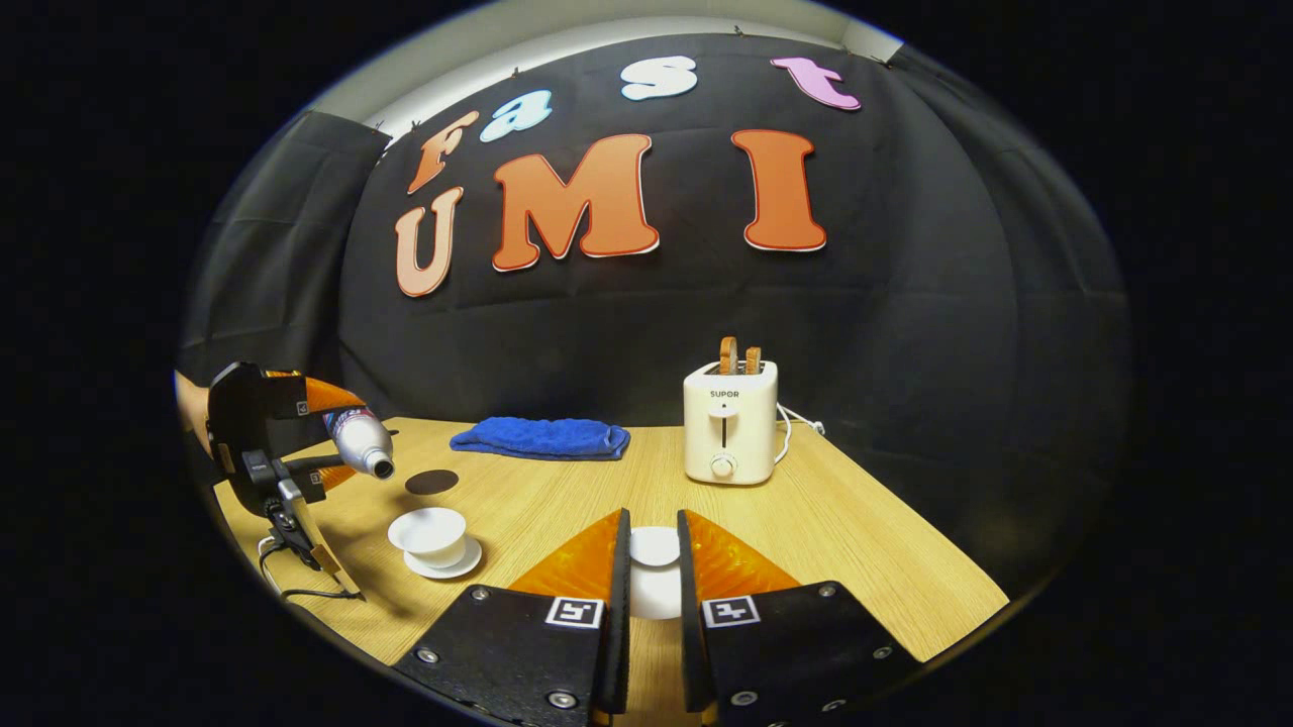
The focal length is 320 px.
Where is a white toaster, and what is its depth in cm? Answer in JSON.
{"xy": [729, 400], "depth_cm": 37.2}
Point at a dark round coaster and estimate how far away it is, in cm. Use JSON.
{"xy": [432, 481], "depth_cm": 41.1}
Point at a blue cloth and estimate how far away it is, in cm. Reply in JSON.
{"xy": [505, 435], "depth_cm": 56.7}
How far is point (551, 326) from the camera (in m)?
0.64
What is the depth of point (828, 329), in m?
0.52
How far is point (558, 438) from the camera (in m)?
0.58
